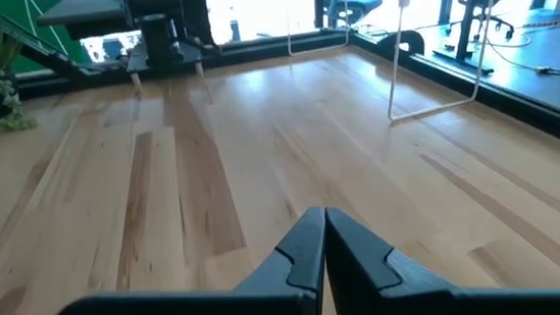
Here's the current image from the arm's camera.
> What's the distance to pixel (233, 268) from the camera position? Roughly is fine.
The depth is 0.22 m.
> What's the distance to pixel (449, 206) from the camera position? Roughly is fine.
The depth is 0.25 m.
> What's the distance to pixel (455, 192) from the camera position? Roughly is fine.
The depth is 0.27 m.
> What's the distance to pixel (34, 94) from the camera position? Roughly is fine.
The depth is 0.56 m.
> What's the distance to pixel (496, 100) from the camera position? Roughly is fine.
The depth is 0.38 m.
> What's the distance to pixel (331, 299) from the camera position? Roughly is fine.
The depth is 0.20 m.
